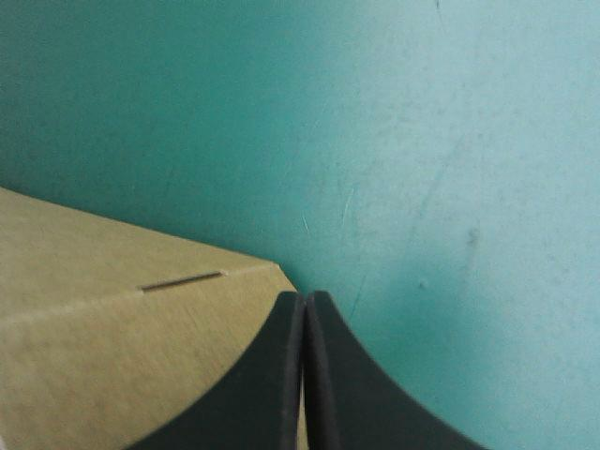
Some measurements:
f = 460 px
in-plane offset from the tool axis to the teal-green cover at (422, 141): 3 inches right, then 0 inches up
